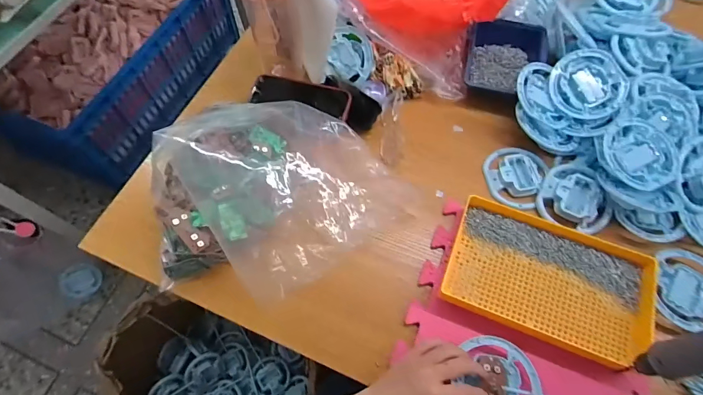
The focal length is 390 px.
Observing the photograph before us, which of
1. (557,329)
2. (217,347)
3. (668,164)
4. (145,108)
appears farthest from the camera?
(145,108)

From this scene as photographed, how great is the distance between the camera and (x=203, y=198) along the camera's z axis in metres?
0.514

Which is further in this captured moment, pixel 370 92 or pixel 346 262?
pixel 370 92

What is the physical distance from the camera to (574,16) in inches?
28.11

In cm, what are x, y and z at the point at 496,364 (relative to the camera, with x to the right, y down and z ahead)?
(17.1, 19.6, 45.5)

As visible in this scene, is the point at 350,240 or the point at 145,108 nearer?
the point at 350,240

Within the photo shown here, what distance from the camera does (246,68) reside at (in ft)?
2.205

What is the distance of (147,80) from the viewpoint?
124.8cm

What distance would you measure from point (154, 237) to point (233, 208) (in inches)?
5.76

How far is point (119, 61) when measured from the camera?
121.3 cm

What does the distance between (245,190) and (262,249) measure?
3.32 inches

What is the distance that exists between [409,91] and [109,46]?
107.5 centimetres

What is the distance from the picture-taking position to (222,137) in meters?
0.543

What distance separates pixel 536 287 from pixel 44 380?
1385mm

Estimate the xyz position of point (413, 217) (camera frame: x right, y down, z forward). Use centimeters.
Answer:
(9.0, 3.0, 56.8)

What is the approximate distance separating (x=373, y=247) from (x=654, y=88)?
0.492 metres

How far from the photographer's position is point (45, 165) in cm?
133.9

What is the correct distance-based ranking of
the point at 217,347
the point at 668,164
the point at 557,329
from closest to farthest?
the point at 557,329 → the point at 668,164 → the point at 217,347

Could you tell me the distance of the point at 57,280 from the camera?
1195 mm

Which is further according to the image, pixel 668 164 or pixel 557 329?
pixel 668 164

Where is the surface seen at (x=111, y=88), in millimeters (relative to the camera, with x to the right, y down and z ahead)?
(-701, -320, 1136)

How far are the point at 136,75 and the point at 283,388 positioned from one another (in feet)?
3.361

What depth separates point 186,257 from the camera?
0.500m
